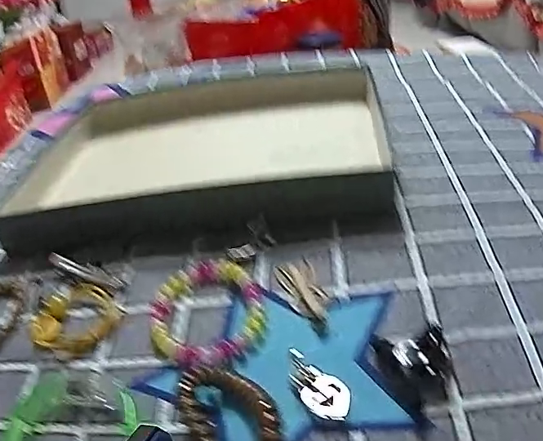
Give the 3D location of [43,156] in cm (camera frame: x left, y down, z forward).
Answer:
(20.5, -6.1, 41.4)

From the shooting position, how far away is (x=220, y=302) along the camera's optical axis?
267 millimetres

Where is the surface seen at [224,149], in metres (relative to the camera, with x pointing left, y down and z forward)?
(0.039, -0.059, 0.412)

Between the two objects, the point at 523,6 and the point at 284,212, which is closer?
the point at 284,212

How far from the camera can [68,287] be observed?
0.30 m

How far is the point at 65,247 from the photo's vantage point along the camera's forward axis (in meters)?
0.33

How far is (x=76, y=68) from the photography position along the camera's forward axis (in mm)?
2894

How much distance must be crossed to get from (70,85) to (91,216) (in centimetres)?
288.1

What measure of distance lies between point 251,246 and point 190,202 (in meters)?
0.05

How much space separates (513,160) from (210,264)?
241 mm

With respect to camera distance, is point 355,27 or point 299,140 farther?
point 355,27

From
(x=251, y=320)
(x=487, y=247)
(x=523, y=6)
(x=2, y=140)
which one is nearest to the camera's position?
(x=251, y=320)

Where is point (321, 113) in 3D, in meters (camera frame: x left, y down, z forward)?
(-0.043, -0.099, 0.454)

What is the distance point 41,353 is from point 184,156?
0.21 meters

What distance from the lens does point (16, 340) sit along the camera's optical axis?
0.871ft

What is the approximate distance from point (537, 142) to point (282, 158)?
21.3 centimetres

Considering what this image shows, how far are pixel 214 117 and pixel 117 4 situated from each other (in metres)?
4.84

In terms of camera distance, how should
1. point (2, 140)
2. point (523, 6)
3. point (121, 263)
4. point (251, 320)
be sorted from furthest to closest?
point (2, 140) → point (523, 6) → point (121, 263) → point (251, 320)

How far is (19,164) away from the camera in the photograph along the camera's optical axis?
48.1 centimetres

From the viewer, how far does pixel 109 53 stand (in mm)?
3354

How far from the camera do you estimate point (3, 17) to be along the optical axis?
267.0 centimetres

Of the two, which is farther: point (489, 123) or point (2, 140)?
point (2, 140)

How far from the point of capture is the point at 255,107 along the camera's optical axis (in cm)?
48.1
